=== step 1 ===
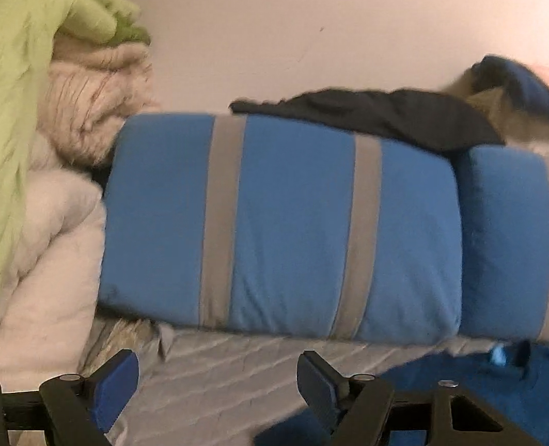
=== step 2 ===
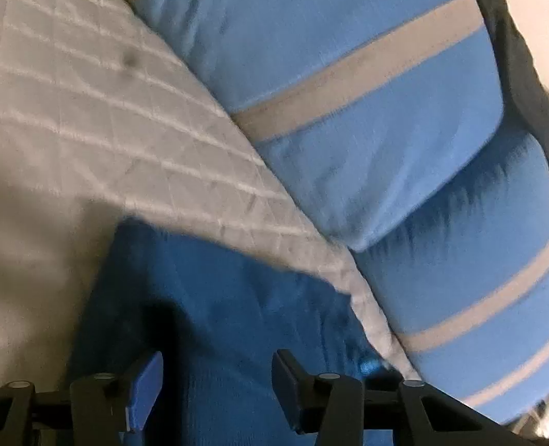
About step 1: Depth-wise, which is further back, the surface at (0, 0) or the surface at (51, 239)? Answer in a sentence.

The surface at (51, 239) lies farther out.

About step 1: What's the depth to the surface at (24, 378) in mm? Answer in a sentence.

It's about 311 millimeters away.

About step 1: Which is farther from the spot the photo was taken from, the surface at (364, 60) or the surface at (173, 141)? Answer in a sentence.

It's the surface at (364, 60).

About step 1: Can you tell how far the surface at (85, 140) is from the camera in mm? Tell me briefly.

Depth: 490 millimeters.

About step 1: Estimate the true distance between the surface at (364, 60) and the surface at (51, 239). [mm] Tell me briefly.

Looks like 701 millimeters.

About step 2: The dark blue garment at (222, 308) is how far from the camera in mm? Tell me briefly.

Close to 215 millimeters.

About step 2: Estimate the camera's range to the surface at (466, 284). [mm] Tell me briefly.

Estimated at 447 millimeters.

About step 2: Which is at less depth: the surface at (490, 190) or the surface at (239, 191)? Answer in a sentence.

It looks like the surface at (239, 191) is nearer.

